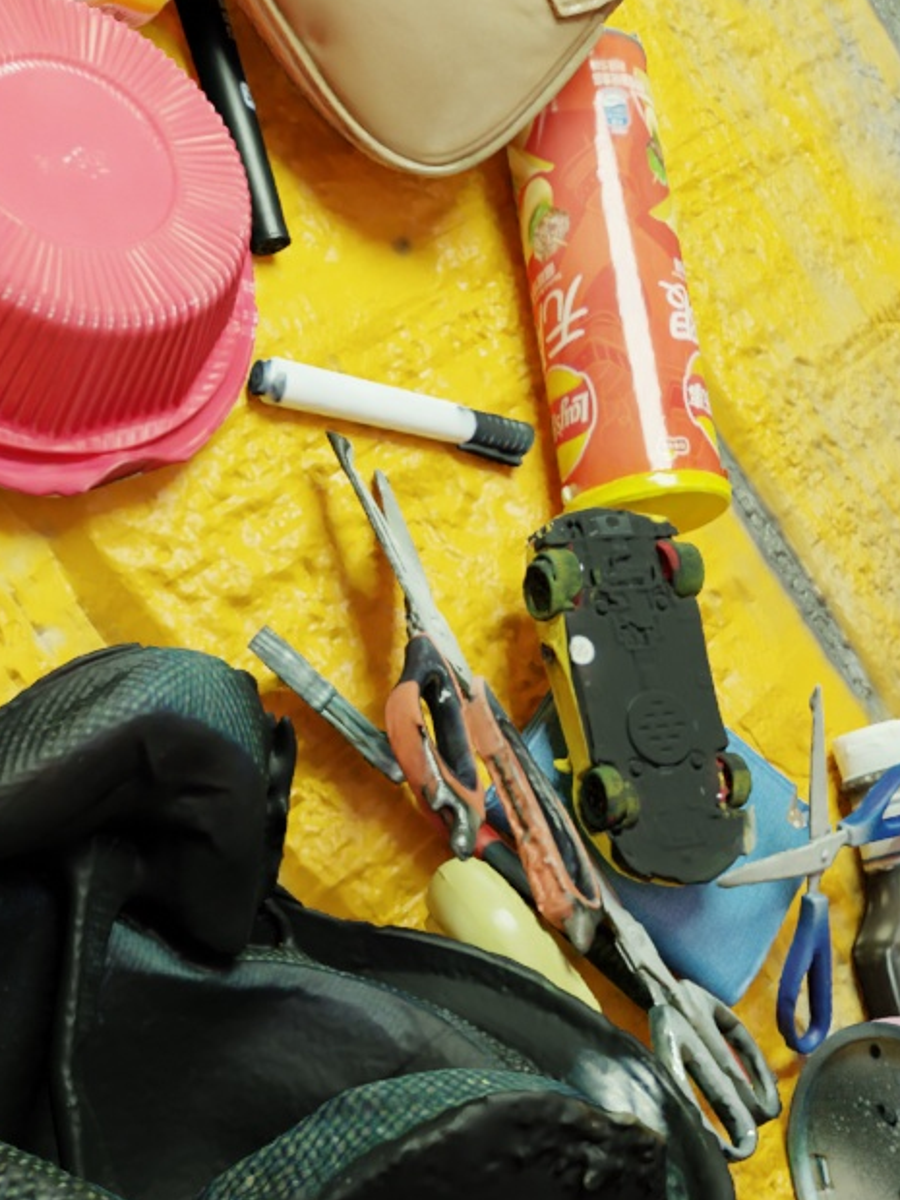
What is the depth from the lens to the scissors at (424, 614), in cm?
62.7
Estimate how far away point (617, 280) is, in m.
0.730
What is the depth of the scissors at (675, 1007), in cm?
65.6
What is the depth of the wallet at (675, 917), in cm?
72.1
